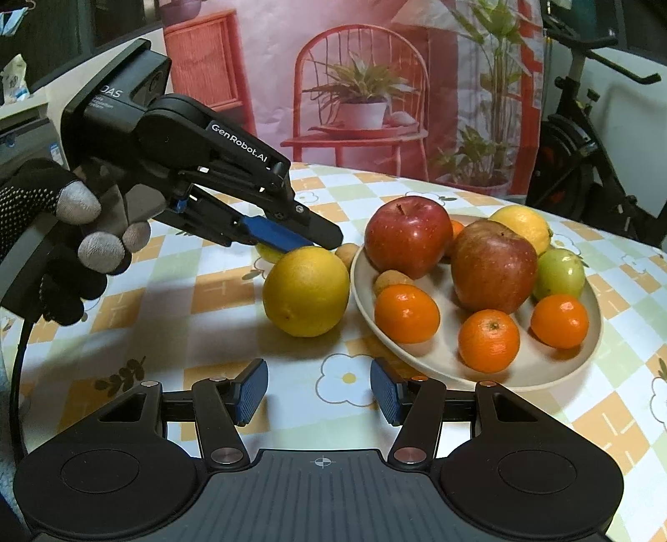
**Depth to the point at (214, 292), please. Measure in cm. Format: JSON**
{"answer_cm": 25.5}

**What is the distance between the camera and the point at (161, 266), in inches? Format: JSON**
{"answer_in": 11.7}

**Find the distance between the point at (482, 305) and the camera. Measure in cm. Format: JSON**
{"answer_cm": 17.6}

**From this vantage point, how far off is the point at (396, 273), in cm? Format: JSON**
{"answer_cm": 20.4}

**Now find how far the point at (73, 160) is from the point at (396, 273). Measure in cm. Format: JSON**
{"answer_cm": 22.2}

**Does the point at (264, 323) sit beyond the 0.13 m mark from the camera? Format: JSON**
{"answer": true}

